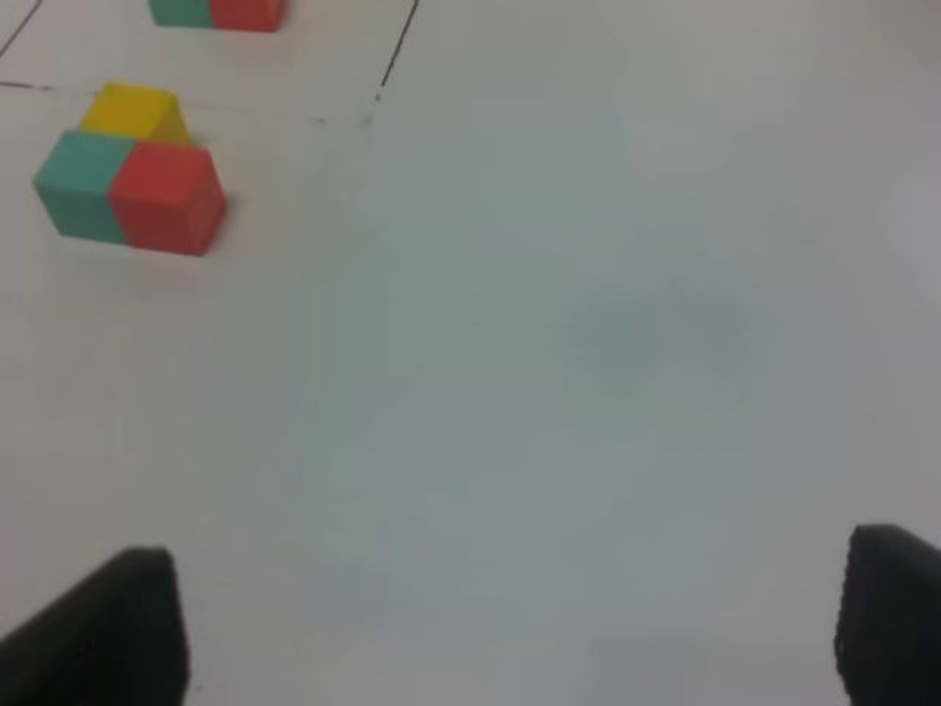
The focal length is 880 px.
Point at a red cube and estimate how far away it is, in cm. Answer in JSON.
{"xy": [165, 194], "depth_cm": 42.4}
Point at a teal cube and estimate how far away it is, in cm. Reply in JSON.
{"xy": [80, 169], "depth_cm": 43.2}
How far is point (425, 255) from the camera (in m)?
0.455
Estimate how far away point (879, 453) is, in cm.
38.6
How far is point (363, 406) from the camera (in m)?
0.400
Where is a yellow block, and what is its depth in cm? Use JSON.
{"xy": [125, 111], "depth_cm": 46.3}
